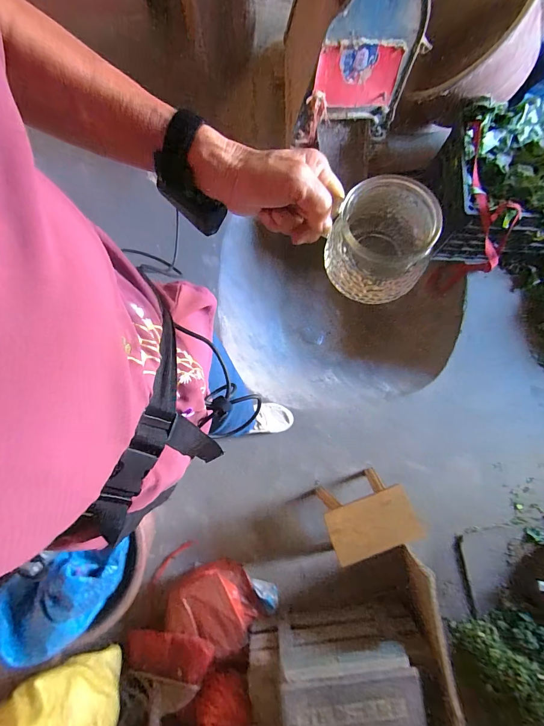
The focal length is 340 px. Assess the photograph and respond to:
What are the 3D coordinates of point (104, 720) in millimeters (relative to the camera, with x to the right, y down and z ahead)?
(-447, 952, 906)

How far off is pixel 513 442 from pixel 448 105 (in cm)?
118.7

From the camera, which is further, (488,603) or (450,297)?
(450,297)

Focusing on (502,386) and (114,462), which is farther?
(502,386)

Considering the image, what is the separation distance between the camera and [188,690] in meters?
0.903

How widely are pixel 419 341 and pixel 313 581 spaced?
1094 mm

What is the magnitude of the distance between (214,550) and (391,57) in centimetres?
159.7

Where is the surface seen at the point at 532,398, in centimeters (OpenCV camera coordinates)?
(92.9, 12.8, 121.4)

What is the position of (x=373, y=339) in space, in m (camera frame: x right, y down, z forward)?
(0.514, -0.120, 1.723)

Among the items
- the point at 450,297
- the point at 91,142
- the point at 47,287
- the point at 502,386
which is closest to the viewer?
the point at 47,287

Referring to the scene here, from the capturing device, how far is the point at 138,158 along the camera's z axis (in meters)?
0.301

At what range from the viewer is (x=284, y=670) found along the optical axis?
0.794 meters

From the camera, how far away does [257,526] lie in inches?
45.62

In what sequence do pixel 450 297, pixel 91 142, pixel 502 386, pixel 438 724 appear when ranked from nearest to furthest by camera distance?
1. pixel 91 142
2. pixel 438 724
3. pixel 502 386
4. pixel 450 297

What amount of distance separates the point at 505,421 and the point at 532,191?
29.40 inches

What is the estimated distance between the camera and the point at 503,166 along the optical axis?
1.090 m

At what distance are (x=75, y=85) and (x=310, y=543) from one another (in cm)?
122.8

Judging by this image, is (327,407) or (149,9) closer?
(327,407)

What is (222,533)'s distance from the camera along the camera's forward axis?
1.148m

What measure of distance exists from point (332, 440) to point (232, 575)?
1.805 feet

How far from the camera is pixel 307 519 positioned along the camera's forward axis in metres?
1.151

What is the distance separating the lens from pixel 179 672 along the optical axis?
3.061 feet

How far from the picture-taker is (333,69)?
39.58 inches
